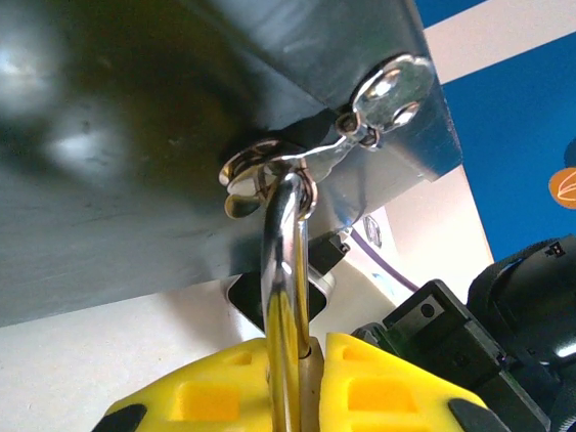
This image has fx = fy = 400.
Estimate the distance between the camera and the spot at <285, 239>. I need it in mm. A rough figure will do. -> 65
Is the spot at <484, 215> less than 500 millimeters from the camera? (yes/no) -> No
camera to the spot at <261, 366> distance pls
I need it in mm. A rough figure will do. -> 76
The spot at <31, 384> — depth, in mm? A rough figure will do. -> 116
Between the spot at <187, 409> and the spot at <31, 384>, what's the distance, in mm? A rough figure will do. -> 73
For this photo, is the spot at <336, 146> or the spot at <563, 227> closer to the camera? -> spot at <336, 146>
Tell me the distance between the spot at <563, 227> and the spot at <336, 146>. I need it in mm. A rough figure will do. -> 636
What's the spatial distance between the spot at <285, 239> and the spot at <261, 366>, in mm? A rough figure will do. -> 28
